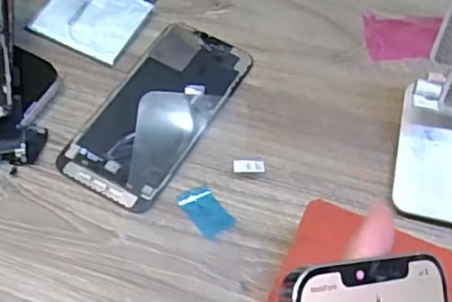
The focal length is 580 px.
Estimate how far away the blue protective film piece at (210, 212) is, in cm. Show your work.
Edge pixels: (188, 190), (223, 232)
Physical span: about 3.6 cm
Apparent span = sqrt((223 - 188)^2 + (232 - 190)^2) = 55 px
Depth = focal length * physical span / apparent span = 580 * 3.6 / 55 = 38.0 cm
